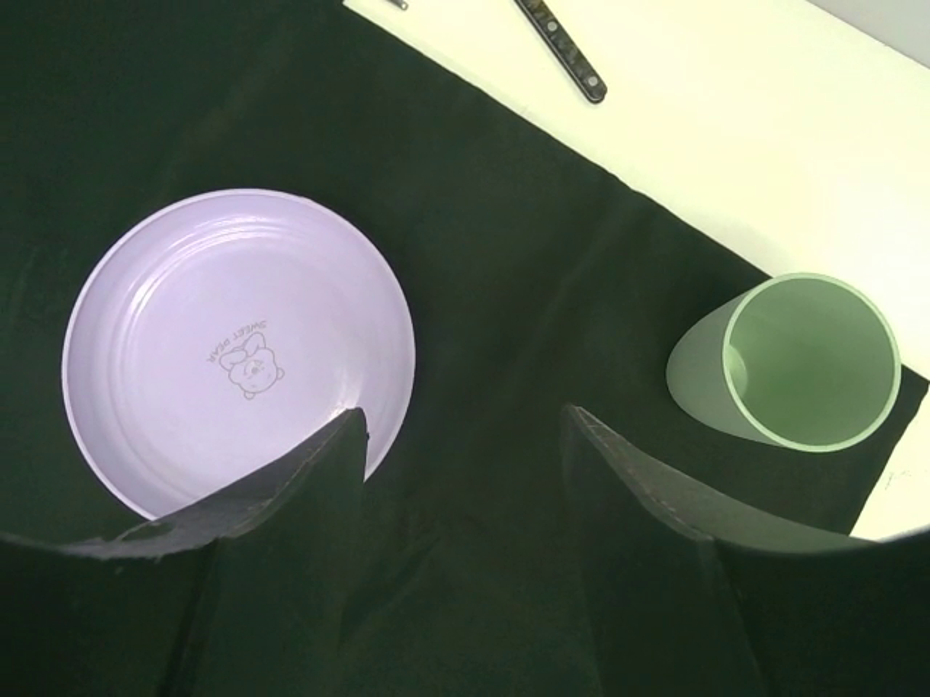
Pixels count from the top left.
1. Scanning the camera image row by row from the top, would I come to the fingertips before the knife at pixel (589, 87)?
no
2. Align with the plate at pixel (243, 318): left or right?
left
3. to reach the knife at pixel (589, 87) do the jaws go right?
yes
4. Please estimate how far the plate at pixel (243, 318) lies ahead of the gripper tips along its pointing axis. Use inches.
6.0 in
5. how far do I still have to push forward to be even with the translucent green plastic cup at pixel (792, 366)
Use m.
0.110 m
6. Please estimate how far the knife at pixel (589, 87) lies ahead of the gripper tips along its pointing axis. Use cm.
28.2 cm
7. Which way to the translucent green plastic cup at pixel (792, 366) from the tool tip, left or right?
right
